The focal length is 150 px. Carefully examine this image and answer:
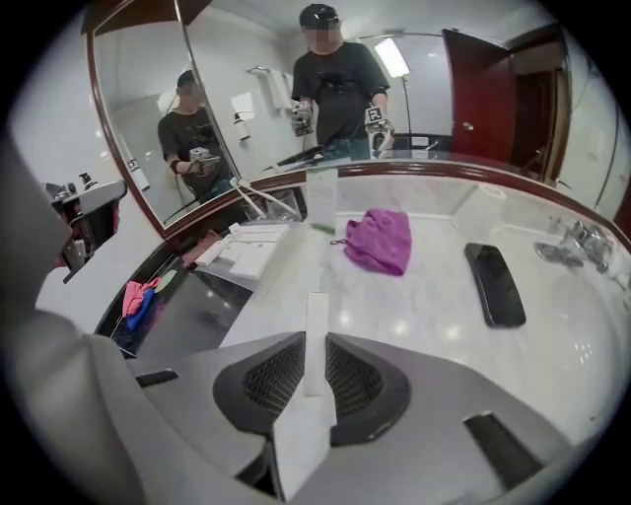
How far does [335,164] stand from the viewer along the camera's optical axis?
12.96 inches

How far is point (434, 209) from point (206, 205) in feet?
2.31

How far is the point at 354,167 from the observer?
1.014 feet

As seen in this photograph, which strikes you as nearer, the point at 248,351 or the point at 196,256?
the point at 248,351

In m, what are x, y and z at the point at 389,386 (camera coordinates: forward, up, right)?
(0.042, -0.050, 0.027)

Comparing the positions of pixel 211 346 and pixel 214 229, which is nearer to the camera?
pixel 211 346

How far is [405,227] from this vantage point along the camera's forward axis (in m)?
0.27

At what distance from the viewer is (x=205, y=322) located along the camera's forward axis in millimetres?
247

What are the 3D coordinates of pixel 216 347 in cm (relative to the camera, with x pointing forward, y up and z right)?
(20.3, -16.1, -17.5)

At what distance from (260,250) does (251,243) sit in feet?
0.15

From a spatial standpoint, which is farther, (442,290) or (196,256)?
(196,256)

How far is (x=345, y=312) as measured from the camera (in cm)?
20.6

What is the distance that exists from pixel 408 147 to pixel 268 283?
2427 millimetres

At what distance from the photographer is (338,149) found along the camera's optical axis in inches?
31.01

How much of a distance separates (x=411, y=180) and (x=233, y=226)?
46.3 centimetres

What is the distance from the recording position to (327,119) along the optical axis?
68.3cm

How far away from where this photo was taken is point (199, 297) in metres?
0.30

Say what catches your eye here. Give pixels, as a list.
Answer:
- long flat white packet [317,308]
